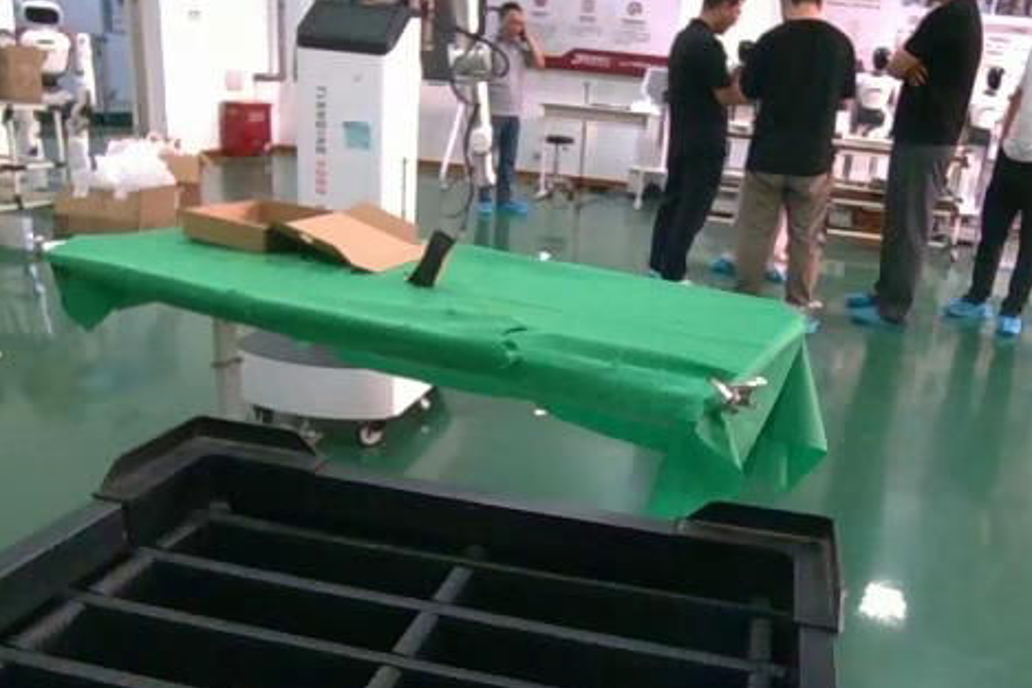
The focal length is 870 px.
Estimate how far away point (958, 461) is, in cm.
284.3
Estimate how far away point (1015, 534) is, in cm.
240.2
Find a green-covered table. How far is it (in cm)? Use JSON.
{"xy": [481, 336], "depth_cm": 89.2}
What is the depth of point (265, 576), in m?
0.425
